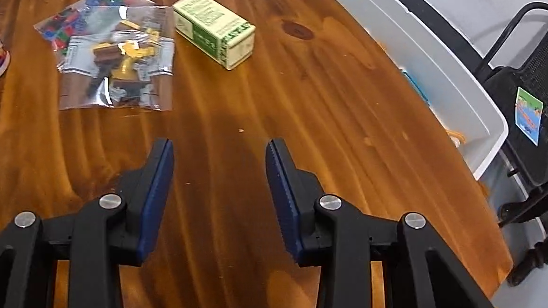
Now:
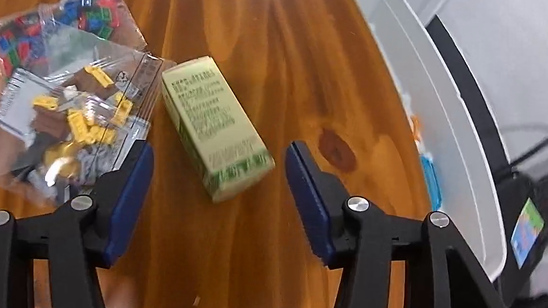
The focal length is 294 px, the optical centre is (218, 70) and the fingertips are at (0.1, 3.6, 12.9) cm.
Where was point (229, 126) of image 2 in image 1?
[222, 16]
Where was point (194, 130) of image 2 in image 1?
[203, 23]
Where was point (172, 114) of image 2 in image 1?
[185, 29]
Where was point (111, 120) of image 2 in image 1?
[149, 41]
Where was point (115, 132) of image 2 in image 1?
[154, 48]
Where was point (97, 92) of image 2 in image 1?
[134, 30]
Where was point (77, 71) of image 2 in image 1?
[116, 25]
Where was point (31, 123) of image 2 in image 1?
[93, 61]
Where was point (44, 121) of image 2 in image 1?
[104, 54]
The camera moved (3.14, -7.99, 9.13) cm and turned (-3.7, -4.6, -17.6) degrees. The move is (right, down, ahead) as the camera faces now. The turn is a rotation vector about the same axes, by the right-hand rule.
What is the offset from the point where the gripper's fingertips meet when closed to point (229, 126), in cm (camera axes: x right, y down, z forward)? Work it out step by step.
Same point in image 1: (222, 16)
Lens distortion: small
With the camera's turn undone = (222, 16) rotated by (3.7, 4.6, 17.6) degrees = (265, 3)
Parallax in y = 3 - 126 = -123 px
Pixels from centre = 3 - 70 = -67 px
Depth = (focal length * move down - pixels from centre * move ahead) / parallax = (294 * (-7.99) - (-67) * 9.13) / (-123) = (-2349.06 - (-611.71)) / (-123) = -1737.35 / (-123) = 14.1 cm
Right of the camera = (x - centre x) * depth / focal length = (229 - 218) * 14.1 / 294 = 0.5 cm
Down from the camera = (y - centre y) * depth / focal length = (126 - 70) * 14.1 / 294 = 2.7 cm
From the fingertips = (right, down, depth) - fingertips = (0.5, 2.7, 14.1) - (0.1, 3.6, 12.9) = (0.4, -0.9, 1.2) cm
Would the fingertips close on that exact spot? maybe
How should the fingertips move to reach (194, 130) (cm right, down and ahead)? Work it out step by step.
Same point in image 1: (203, 23)
Lens distortion: small
With the camera's turn undone = (203, 23) rotated by (3.7, 4.6, 17.6) degrees = (244, 5)
Parallax in y = 5 - 130 = -125 px
Pixels from centre = 5 - 70 = -65 px
Depth = (focal length * move down - pixels from centre * move ahead) / parallax = (294 * (-7.99) - (-65) * 9.13) / (-125) = (-2349.06 - (-593.45)) / (-125) = -1755.61 / (-125) = 14.0 cm
Right of the camera = (x - centre x) * depth / focal length = (194 - 218) * 14.0 / 294 = -1.1 cm
Down from the camera = (y - centre y) * depth / focal length = (130 - 70) * 14.0 / 294 = 2.9 cm
From the fingertips = (right, down, depth) - fingertips = (-1.1, 2.9, 14.0) - (0.1, 3.6, 12.9) = (-1.2, -0.7, 1.1) cm
Would the fingertips close on that exact spot? maybe
